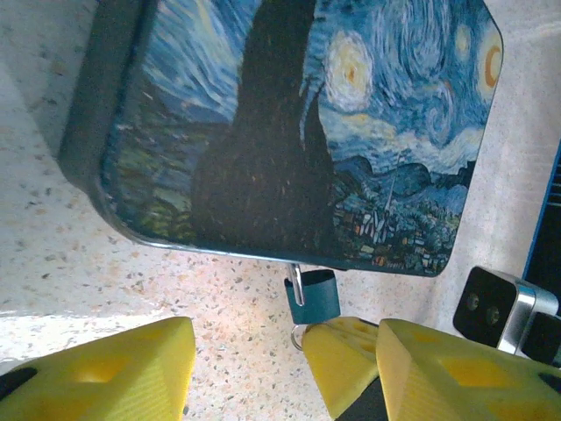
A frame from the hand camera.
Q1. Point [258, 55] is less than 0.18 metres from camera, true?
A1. Yes

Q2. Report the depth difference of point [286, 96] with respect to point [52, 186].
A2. -0.032 metres

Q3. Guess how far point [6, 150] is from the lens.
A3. 0.113 metres

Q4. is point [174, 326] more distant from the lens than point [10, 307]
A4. No

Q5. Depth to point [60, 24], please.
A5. 0.116 metres

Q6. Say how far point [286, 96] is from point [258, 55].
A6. 0.013 metres

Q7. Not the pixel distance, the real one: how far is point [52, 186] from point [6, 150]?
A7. 0.017 metres

